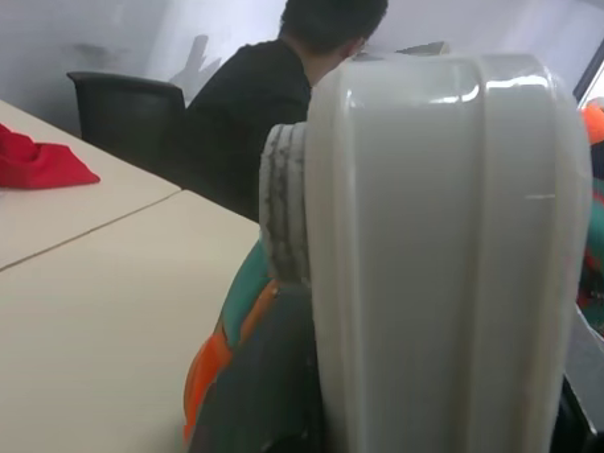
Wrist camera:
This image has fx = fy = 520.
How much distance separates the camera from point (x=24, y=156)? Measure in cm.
54.7cm.

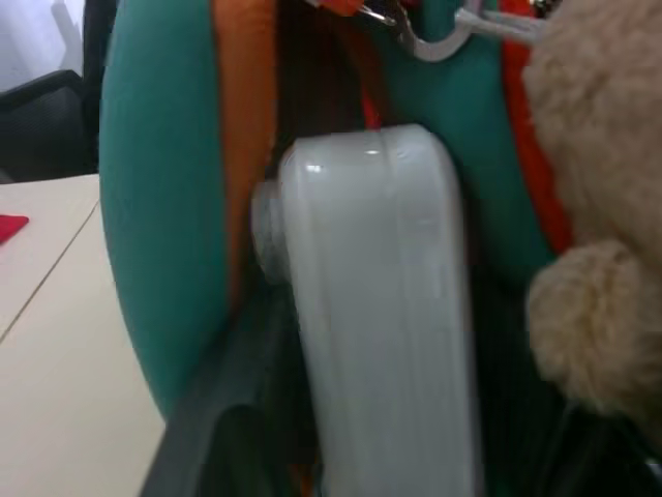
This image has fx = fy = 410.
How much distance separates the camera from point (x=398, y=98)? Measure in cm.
7.0cm.

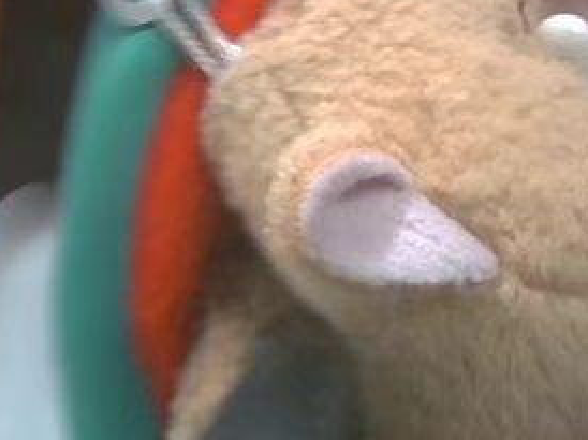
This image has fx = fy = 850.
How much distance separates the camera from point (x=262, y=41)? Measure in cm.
8.7cm.

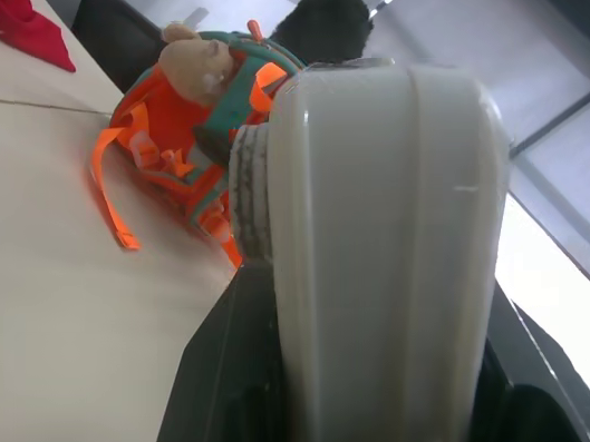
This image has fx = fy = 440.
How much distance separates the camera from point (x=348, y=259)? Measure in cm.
5.8cm.

